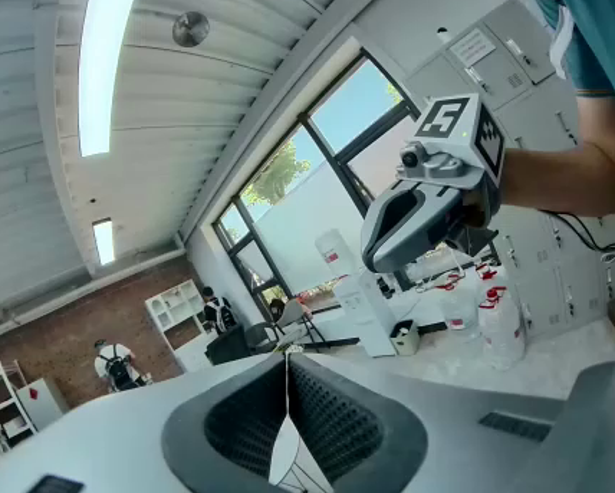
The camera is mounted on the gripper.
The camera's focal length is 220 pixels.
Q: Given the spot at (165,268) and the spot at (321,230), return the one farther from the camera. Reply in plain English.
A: The spot at (165,268), it's more distant.
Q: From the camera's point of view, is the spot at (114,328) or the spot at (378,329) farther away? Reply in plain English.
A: The spot at (114,328), by depth.
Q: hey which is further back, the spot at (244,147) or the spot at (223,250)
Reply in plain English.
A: My answer is the spot at (223,250).
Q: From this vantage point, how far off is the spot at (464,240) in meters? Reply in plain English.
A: 0.24 m from the camera.
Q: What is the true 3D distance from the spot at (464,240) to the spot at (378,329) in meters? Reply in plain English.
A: Roughly 2.16 m.
